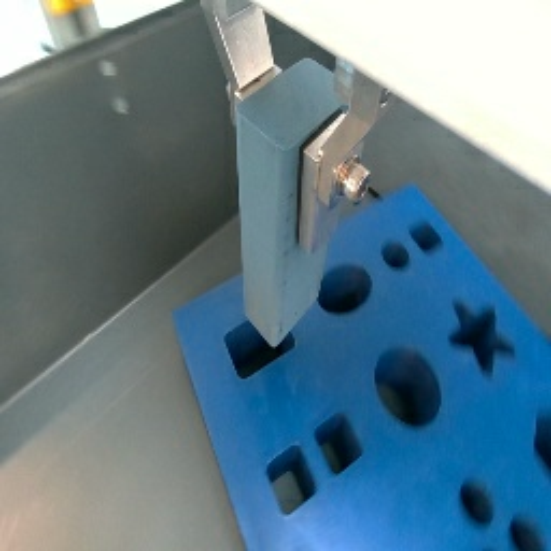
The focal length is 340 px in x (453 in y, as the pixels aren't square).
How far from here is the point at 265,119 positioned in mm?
111

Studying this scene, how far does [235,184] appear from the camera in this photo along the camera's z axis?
332 mm

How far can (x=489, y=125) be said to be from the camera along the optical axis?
6.2cm

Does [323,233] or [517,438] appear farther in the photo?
[517,438]

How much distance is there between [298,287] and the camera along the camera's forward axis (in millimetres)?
164

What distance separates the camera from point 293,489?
0.741 ft

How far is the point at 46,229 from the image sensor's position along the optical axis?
0.759 feet

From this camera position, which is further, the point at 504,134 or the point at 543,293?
the point at 543,293

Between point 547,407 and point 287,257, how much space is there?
19.7cm

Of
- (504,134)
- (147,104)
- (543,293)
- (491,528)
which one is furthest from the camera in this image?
(543,293)

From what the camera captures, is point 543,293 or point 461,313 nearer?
point 461,313

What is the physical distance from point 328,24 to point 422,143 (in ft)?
0.986

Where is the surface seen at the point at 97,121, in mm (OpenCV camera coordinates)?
(-119, -80, 231)

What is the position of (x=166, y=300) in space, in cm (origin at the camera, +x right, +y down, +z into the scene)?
(-9.1, 1.7, 29.8)

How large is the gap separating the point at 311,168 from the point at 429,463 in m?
0.159

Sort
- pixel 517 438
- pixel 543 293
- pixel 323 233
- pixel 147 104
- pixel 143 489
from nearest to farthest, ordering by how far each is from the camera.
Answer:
pixel 323 233 → pixel 517 438 → pixel 143 489 → pixel 147 104 → pixel 543 293

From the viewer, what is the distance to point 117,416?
9.85 inches

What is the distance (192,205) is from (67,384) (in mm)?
149

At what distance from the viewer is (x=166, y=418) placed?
251 millimetres

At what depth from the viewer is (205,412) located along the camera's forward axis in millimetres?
205

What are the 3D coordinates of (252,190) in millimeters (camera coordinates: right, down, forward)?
(-6, -24, 129)

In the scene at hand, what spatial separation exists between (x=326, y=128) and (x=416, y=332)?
0.162 metres

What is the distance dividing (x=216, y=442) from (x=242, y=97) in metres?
0.147
